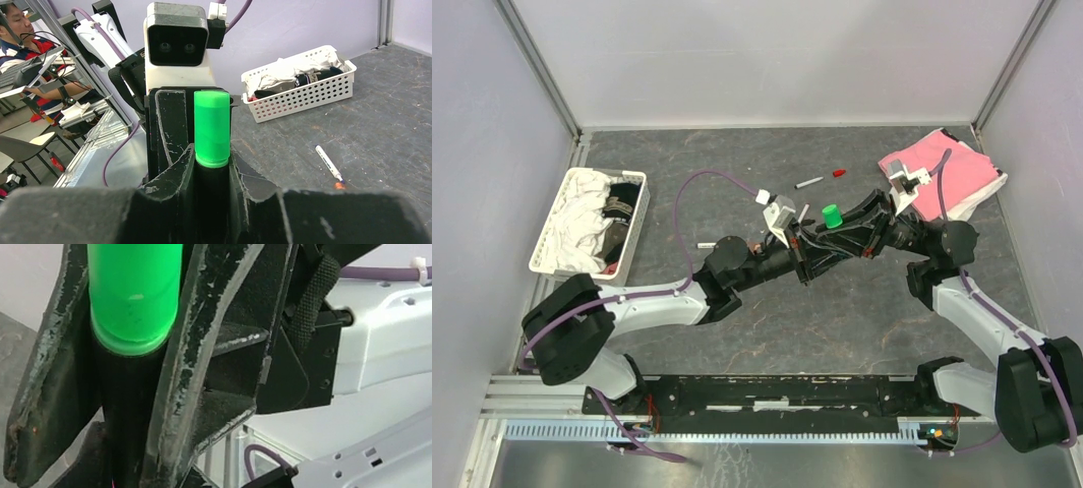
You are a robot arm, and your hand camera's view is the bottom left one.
Of the point at x=12, y=252 and the point at x=45, y=414, the one sitting further away is the point at x=12, y=252.
Of the point at x=390, y=313 and the point at x=164, y=352, the camera is farther from the point at x=390, y=313.
The Euclidean distance from the point at x=390, y=313 to the point at x=12, y=252 measures 21 inches.
Measured from the camera, the point at x=55, y=346 is 3 inches away.
Out of the point at x=220, y=428 and the point at x=161, y=414, closest to the camera is the point at x=161, y=414.
